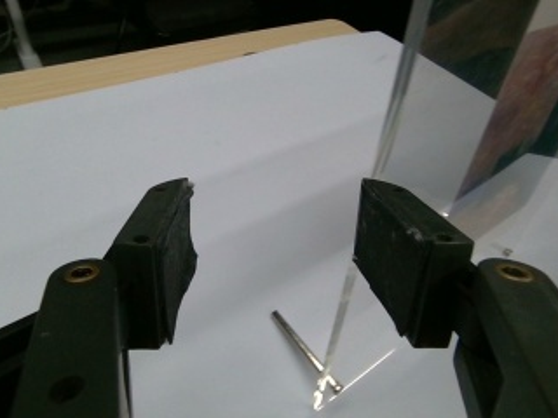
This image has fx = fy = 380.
Prompt: How far is point 347,176 from me, looking through this camera?
Response: ~40.8 centimeters

Prompt: Compute the depth of point 21,284 in camera coordinates.
Response: ~25.9 centimeters

Prompt: From the viewpoint of this shot, is point 25,77 under 90 centimeters away?
Response: Yes

